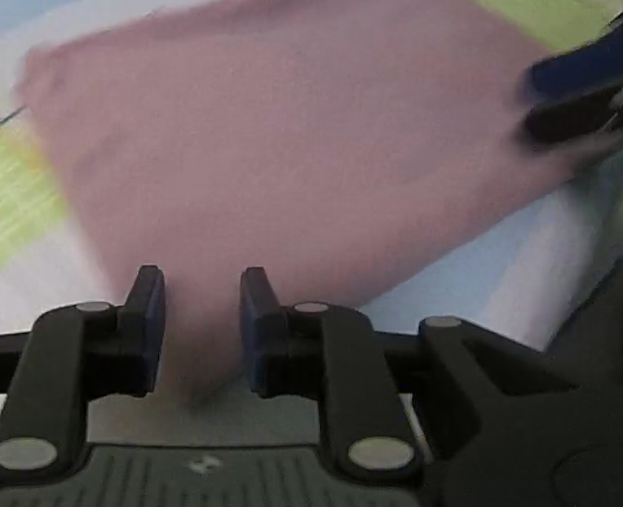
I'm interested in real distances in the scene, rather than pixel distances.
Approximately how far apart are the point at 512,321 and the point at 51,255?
0.589ft

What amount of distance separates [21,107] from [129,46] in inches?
2.43

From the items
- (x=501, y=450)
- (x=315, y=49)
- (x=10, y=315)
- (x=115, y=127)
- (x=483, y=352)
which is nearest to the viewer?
(x=501, y=450)

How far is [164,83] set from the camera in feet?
0.822

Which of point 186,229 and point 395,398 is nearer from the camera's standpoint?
point 395,398

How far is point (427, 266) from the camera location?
0.232 metres

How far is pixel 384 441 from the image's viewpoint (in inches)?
2.72

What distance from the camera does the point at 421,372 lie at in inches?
3.79

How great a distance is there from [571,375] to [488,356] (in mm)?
14

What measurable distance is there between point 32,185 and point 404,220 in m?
0.152

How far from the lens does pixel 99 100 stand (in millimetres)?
242

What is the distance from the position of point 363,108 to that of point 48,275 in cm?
14.8

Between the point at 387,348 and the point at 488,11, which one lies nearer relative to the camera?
the point at 387,348

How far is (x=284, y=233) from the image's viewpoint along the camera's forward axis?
21.2 centimetres

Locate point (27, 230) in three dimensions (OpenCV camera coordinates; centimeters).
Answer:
(-11.1, -0.6, 22.0)

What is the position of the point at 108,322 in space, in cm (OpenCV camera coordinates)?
(-3.5, 1.3, 10.1)

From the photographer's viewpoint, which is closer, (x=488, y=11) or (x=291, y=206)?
(x=291, y=206)

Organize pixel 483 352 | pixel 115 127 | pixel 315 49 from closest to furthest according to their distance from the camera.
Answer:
pixel 483 352, pixel 115 127, pixel 315 49

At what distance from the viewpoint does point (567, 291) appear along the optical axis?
0.249 m

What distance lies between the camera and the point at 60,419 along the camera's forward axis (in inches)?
2.63

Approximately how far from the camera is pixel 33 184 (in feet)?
0.763

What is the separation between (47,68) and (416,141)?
186 mm

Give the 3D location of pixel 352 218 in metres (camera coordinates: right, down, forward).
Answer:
(0.015, -0.013, 0.222)
